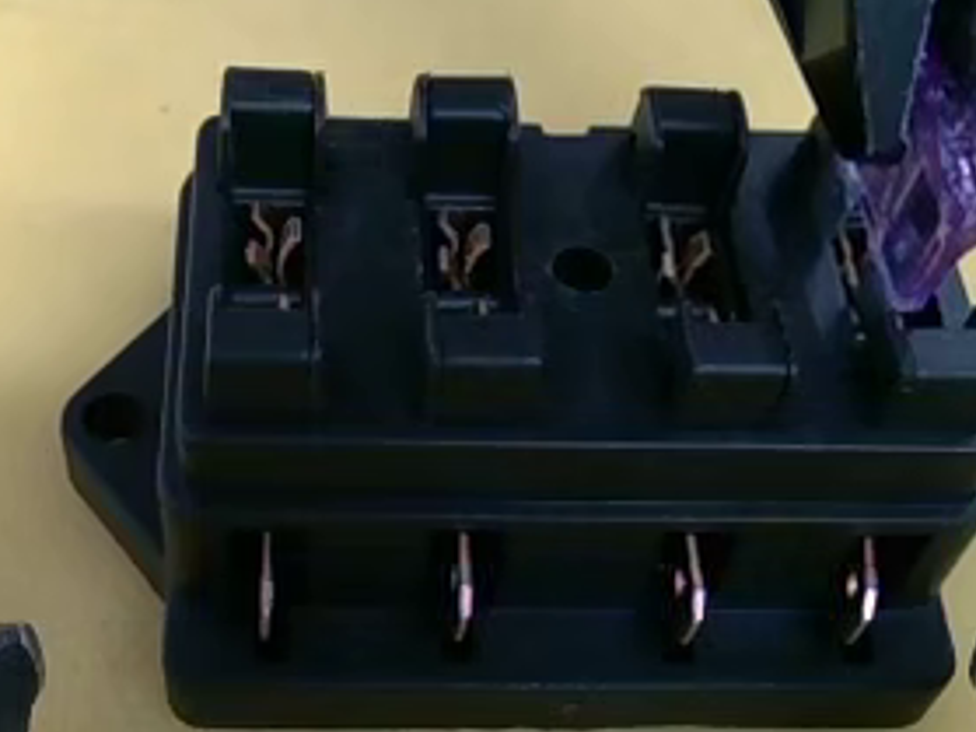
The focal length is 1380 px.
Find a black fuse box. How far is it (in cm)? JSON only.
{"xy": [508, 425], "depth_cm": 10.2}
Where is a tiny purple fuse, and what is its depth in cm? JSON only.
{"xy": [928, 204], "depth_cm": 10.0}
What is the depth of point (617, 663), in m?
0.113
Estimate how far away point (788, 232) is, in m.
0.112
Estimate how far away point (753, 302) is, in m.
0.109
